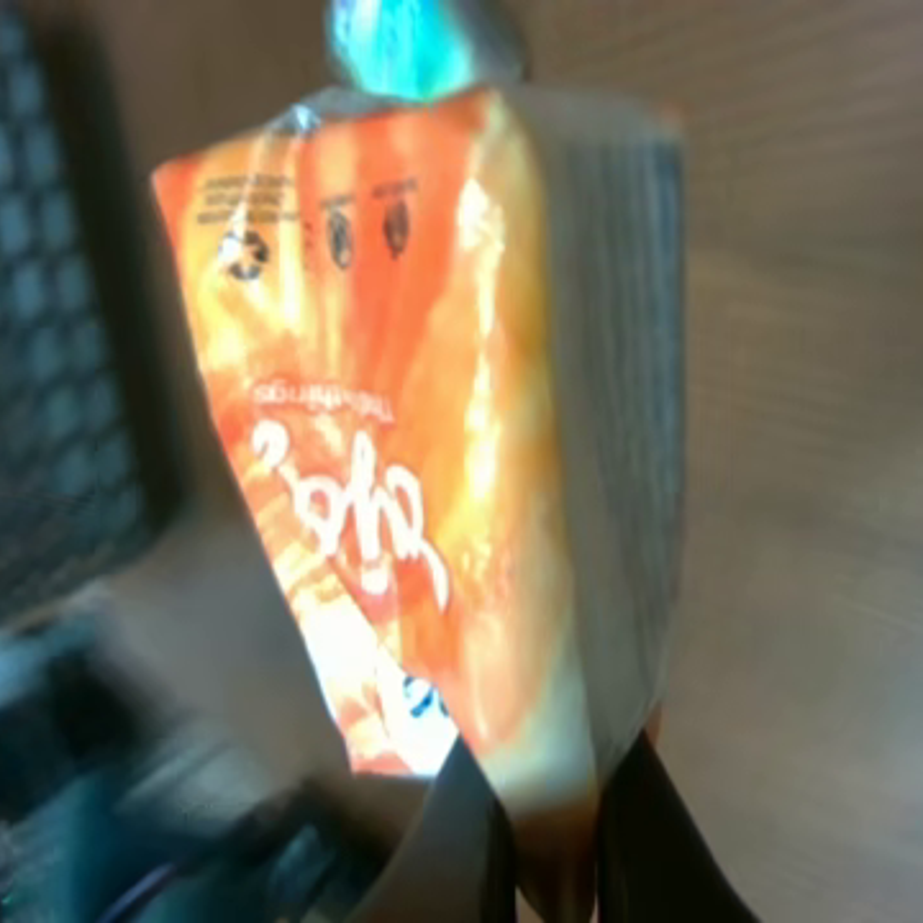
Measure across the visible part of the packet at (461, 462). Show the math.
Actual size ~ 5.7 cm
Edge pixels: (407, 108), (515, 805)
Apparent size = sqrt((515 - 407)**2 + (805 - 108)**2) = 705 px
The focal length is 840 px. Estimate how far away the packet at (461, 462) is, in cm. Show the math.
Depth = focal length * actual size / apparent size = 840 * 5.7 / 705 = 6.8 cm
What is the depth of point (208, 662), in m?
0.617
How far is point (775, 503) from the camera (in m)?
0.266
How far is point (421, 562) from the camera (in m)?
0.071
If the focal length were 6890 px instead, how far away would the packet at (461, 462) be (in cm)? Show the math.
Depth = focal length * actual size / apparent size = 6890 * 5.7 / 705 = 55.7 cm
